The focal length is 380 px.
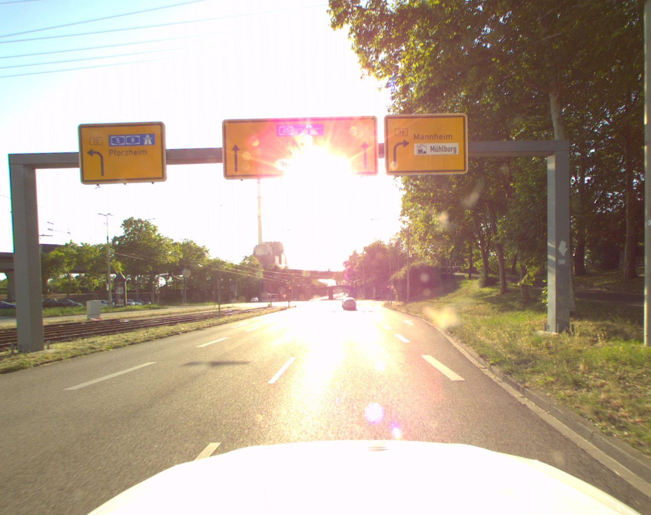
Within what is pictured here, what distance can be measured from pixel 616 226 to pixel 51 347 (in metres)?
47.7

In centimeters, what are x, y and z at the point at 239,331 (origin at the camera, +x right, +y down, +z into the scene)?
(-415, 364, 1867)

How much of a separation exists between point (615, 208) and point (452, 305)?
25364mm

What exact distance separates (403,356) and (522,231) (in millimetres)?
8071

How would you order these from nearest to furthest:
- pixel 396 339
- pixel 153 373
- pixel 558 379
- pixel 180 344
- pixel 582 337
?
pixel 558 379 → pixel 153 373 → pixel 582 337 → pixel 396 339 → pixel 180 344

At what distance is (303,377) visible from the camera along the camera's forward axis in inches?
283

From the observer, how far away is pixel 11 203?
12.1 metres

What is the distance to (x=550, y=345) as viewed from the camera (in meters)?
8.31

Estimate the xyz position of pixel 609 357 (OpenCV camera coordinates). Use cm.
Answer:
(527, 182, 648)

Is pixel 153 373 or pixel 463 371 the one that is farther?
pixel 153 373

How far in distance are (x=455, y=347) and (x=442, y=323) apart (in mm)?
7722

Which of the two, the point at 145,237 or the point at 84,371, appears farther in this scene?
the point at 145,237

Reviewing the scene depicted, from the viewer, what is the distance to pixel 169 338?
16461mm

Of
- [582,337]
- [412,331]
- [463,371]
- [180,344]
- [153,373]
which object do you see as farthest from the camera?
[412,331]

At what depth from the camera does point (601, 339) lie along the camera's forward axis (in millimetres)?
8445

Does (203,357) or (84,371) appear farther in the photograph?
(203,357)

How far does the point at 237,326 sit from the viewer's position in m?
22.5

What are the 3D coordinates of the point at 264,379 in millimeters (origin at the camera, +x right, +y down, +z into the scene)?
(-1145, 2312, 7120)

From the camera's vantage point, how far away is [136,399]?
5.92 meters

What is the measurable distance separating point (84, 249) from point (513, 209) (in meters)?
80.0

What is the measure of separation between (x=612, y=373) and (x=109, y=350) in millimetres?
14474

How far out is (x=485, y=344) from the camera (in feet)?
29.4

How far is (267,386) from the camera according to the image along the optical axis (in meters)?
6.38
